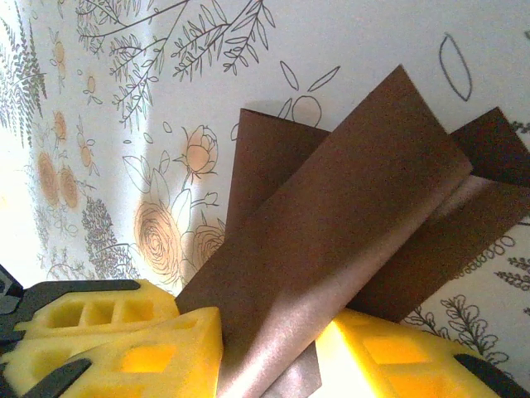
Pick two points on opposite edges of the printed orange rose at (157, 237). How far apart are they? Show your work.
True span ≈ 3.9 cm
Opposite edges: (142, 203), (176, 278)
Span in pixels = √((176 - 142)² + (278 - 203)²) = 82 px
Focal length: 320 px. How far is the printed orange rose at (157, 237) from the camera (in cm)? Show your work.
Distance = focal length × true span / span in pixels = 320 × 3.9 / 82 = 15.2 cm
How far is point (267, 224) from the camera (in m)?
0.091
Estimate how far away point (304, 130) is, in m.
0.085
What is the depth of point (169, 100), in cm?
12.3
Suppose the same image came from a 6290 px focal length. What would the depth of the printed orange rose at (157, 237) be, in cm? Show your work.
Distance = focal length × true span / span in pixels = 6290 × 3.9 / 82 = 299.2 cm
